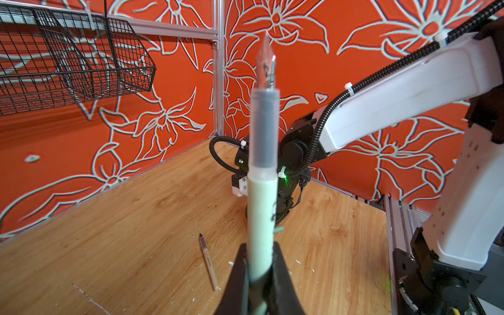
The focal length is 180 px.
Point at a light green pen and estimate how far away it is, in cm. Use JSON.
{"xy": [264, 106], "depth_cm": 5.8}
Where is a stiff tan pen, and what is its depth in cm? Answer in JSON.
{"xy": [202, 239], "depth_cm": 40.8}
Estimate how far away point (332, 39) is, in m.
0.523
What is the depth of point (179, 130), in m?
0.698
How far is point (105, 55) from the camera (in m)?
0.430
